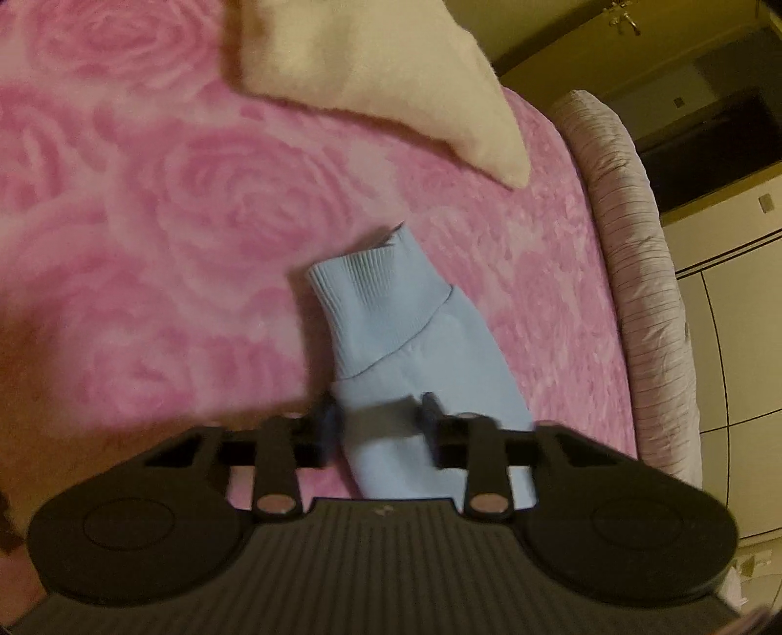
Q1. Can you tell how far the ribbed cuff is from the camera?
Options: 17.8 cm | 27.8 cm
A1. 17.8 cm

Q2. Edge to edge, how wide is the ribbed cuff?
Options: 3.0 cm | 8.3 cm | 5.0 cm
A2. 5.0 cm

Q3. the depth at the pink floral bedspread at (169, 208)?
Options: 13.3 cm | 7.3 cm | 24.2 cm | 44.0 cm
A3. 13.3 cm

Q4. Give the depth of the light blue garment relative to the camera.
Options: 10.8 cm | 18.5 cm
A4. 18.5 cm

